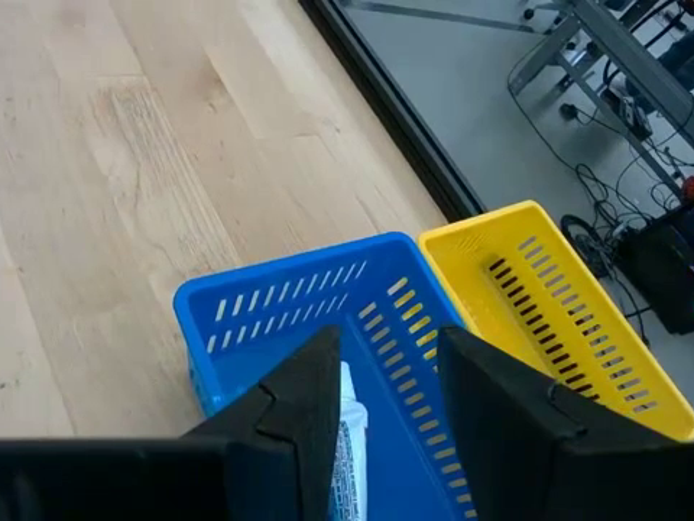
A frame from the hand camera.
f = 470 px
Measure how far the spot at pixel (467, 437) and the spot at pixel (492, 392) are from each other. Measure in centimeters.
~1.6 centimeters
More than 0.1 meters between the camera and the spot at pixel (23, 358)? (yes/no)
Yes.
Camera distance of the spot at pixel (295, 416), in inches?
The depth is 2.5 inches.
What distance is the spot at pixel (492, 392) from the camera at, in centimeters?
Roughly 7.5 centimeters.
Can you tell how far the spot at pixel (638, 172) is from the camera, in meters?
Approximately 2.539 meters.
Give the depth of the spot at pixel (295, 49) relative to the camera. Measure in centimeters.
35.5 centimeters or so.
